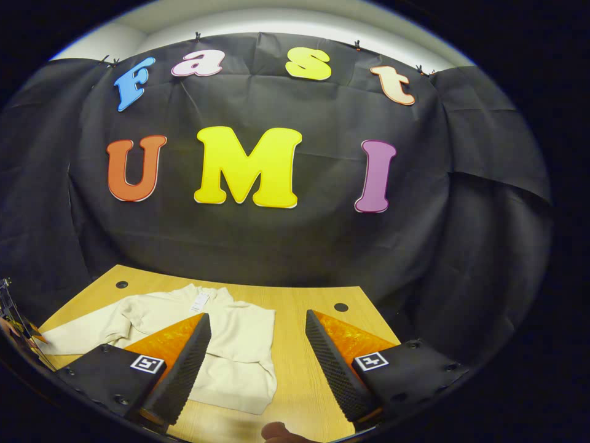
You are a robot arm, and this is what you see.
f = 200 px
<question>Could you estimate how far pixel (198, 311) is from the camera?
(a) 101.2 centimetres
(b) 52.9 centimetres</question>
<answer>(b) 52.9 centimetres</answer>
<question>Could you estimate how far pixel (406, 265) is from the camera?
(a) 85.8 centimetres
(b) 59.1 centimetres</question>
<answer>(a) 85.8 centimetres</answer>
<question>Could you estimate how far pixel (275, 154) is from the camera?
(a) 40.3 centimetres
(b) 65.4 centimetres</question>
<answer>(b) 65.4 centimetres</answer>
<question>Could you estimate how far pixel (312, 303) is from the camera?
(a) 129.2 centimetres
(b) 21.1 centimetres
(c) 70.6 centimetres
(d) 38.6 centimetres</question>
<answer>(c) 70.6 centimetres</answer>
